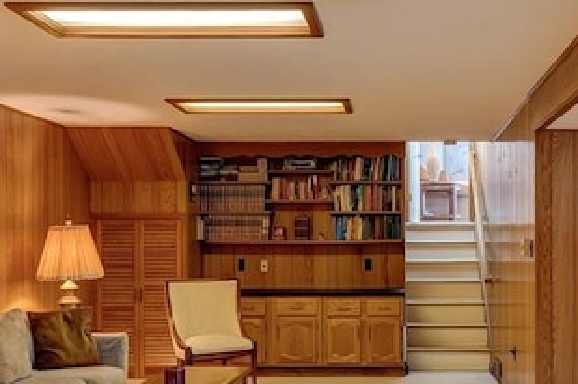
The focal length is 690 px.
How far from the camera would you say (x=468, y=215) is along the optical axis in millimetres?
8992

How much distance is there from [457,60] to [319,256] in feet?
11.5

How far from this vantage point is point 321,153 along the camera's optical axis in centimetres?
684

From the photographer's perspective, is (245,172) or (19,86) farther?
(245,172)

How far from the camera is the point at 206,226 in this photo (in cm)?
688

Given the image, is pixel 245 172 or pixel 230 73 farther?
pixel 245 172

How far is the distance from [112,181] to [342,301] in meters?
2.37

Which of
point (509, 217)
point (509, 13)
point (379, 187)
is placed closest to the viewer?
point (509, 13)

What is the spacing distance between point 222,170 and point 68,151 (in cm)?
143

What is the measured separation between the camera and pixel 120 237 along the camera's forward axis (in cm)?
654

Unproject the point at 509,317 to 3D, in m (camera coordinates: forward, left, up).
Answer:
(5.39, -1.78, -1.01)

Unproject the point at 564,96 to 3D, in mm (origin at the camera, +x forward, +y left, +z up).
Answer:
(3538, -1424, 496)

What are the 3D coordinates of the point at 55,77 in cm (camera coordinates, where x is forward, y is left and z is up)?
(429, 135, 65)

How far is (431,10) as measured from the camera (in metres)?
2.92

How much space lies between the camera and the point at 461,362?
646cm

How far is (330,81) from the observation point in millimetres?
4239

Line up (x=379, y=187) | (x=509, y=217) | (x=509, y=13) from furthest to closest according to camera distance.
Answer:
(x=379, y=187)
(x=509, y=217)
(x=509, y=13)

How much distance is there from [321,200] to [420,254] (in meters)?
1.51

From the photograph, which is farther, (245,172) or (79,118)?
(245,172)

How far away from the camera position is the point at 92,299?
6388 mm

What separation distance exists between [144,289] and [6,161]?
1779mm

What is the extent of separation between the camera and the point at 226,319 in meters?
5.80

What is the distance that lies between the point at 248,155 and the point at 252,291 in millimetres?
1326
